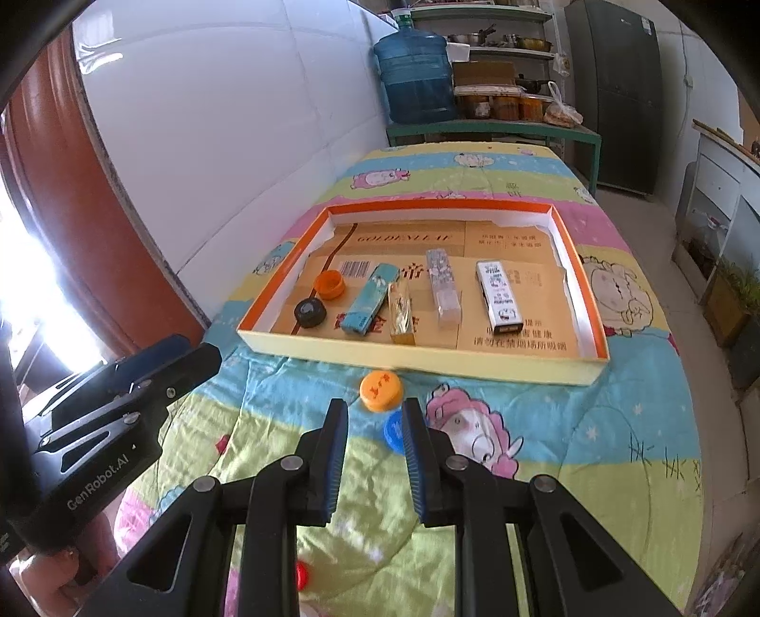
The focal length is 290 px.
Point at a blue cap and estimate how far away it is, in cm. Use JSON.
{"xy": [392, 431], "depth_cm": 17.8}
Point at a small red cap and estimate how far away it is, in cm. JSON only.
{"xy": [304, 570], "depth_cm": 13.3}
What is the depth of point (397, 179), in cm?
48.8
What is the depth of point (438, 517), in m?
0.06
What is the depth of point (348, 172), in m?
0.58
